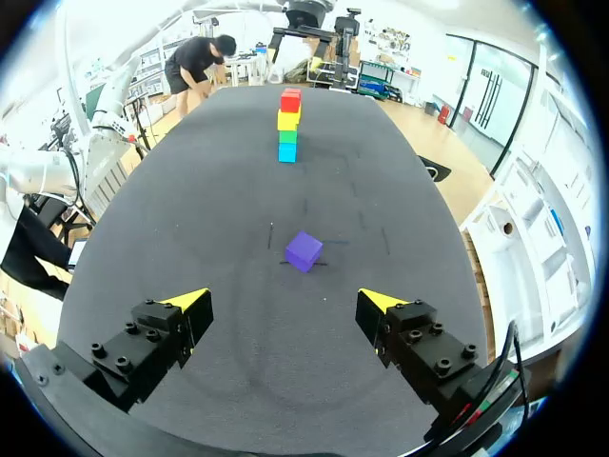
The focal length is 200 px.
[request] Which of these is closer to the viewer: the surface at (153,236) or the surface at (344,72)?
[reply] the surface at (153,236)
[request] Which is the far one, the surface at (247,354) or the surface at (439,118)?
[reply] the surface at (439,118)
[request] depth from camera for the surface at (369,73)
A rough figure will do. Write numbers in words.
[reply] two thousand eight hundred forty-three millimetres
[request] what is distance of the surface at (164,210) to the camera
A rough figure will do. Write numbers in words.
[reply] two hundred eighty-one millimetres
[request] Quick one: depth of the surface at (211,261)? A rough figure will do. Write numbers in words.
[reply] two hundred thirty-three millimetres
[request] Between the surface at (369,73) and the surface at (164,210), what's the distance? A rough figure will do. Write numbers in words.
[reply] four thousand one hundred fifty-two millimetres
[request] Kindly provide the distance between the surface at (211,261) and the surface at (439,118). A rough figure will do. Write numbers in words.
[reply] four thousand seven hundred forty-six millimetres
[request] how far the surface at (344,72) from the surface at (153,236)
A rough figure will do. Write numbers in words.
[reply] two thousand five hundred ninety-six millimetres
